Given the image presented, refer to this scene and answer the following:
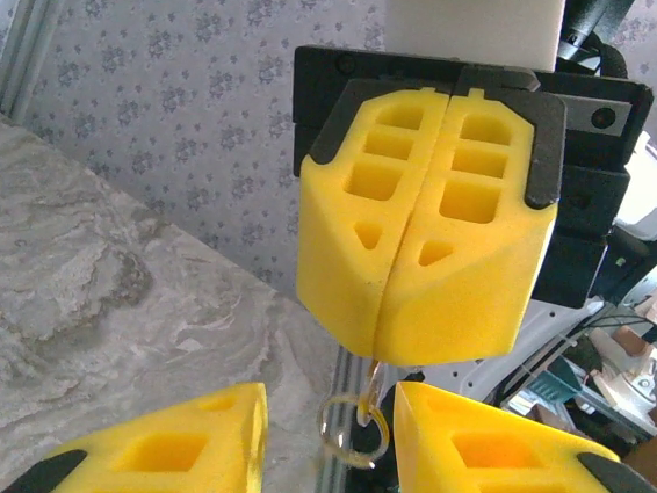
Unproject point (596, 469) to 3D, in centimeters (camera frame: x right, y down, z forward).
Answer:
(3.5, 2.9, 6.1)

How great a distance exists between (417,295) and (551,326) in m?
0.437

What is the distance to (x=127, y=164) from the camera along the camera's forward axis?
80.1 centimetres

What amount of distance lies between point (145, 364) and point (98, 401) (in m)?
0.072

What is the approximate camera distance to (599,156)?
0.132 metres

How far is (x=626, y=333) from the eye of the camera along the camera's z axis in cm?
132.5

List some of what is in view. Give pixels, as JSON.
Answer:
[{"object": "wire ring", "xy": [353, 426]}, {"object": "key", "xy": [378, 377]}]

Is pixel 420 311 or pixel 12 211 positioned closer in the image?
pixel 420 311

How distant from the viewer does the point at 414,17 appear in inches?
5.27

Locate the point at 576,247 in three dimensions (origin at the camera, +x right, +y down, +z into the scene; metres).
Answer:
(0.074, 0.000, 0.136)

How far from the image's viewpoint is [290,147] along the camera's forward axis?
0.757 metres

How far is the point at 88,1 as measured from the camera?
2.319 feet

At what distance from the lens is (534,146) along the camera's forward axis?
0.311ft

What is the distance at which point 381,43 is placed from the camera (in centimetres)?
67.3

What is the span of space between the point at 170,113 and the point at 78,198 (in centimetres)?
20.9

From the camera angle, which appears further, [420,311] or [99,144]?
[99,144]

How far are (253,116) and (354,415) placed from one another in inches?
19.25

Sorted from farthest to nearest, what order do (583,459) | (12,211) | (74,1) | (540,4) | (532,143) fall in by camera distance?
(74,1)
(12,211)
(540,4)
(532,143)
(583,459)
